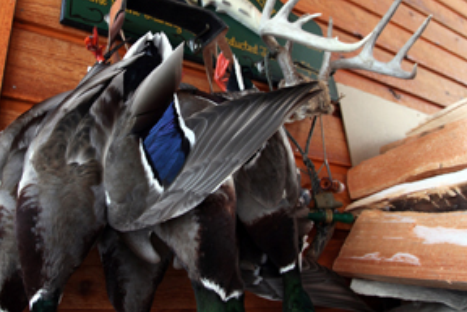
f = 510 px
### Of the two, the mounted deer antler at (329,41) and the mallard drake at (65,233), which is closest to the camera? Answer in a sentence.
In the comparison between the mounted deer antler at (329,41) and the mallard drake at (65,233), the closer to the camera is the mallard drake.

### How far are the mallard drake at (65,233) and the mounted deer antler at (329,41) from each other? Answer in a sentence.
The mallard drake at (65,233) and the mounted deer antler at (329,41) sit about 50.8 centimeters from each other.

